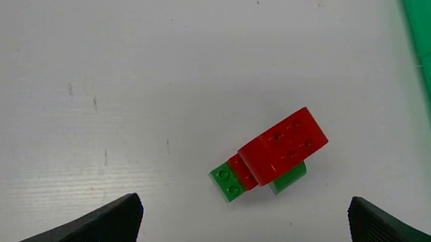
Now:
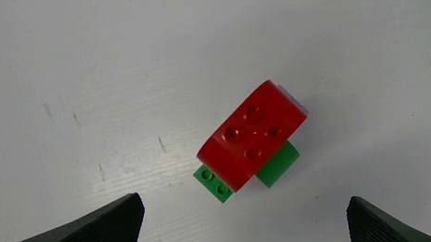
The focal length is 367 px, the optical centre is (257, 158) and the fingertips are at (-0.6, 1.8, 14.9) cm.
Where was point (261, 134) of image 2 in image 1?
[298, 143]
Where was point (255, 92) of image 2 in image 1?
[297, 112]
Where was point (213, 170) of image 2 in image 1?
[246, 165]
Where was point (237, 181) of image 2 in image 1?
[266, 177]
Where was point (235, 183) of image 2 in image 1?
[264, 178]
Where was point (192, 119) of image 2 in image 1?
[200, 131]
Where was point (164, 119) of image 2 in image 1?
[175, 125]
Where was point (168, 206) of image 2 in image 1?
[161, 202]
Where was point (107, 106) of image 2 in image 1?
[127, 101]
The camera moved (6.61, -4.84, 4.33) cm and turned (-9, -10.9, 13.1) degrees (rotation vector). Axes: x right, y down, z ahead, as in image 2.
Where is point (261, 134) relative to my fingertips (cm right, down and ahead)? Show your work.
In image 1: (298, 143)
Lens distortion: small
Corrected for the turn = (298, 143) rotated by (9, 10.9, -13.1) degrees = (361, 65)
Disparity in x = 361 - 261 = 100 px
Pixels from centre = 361 - 257 = 104 px
Depth = (focal length · move right - pixels from centre · move ahead) / disparity = (367 · 6.61 - 104 · 4.33) / 100 = (2425.87 - 450.32) / 100 = 1975.55 / 100 = 19.8 cm
Right of the camera = (x - centre x) · depth / focal length = (261 - 257) · 19.8 / 367 = 0.2 cm
Down from the camera = (y - centre y) · depth / focal length = (134 - 158) · 19.8 / 367 = -1.3 cm
From the fingertips = (right, down, depth) - fingertips = (0.2, -1.3, 19.8) - (-0.6, 1.8, 14.9) = (0.8, -3.1, 4.9) cm
If I closed now, would that point be between the fingertips? no
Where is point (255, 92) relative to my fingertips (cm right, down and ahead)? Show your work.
In image 1: (297, 112)
Lens distortion: small
Corrected for the turn = (297, 112) rotated by (9, 10.9, -13.1) degrees = (353, 32)
Disparity in x = 353 - 255 = 98 px
Pixels from centre = 353 - 257 = 96 px
Depth = (focal length · move right - pixels from centre · move ahead) / disparity = (367 · 6.61 - 96 · 4.33) / 98 = (2425.87 - 415.68) / 98 = 2010.19 / 98 = 20.5 cm
Right of the camera = (x - centre x) · depth / focal length = (255 - 257) · 20.5 / 367 = -0.1 cm
Down from the camera = (y - centre y) · depth / focal length = (92 - 158) · 20.5 / 367 = -3.7 cm
From the fingertips = (right, down, depth) - fingertips = (-0.1, -3.7, 20.5) - (-0.6, 1.8, 14.9) = (0.5, -5.5, 5.6) cm
If I closed now, would that point be between the fingertips? no
